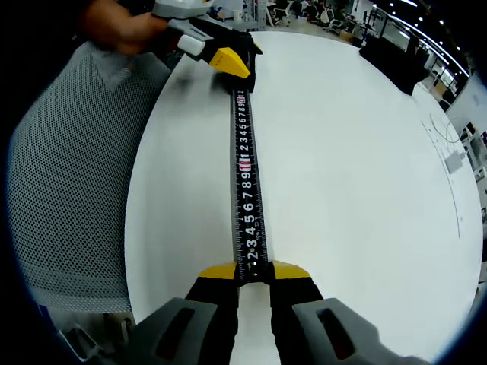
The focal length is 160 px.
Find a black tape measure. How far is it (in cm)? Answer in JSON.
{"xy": [249, 228], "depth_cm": 12.4}
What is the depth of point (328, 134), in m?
0.170
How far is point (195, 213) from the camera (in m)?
0.143
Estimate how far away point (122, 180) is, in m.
0.175
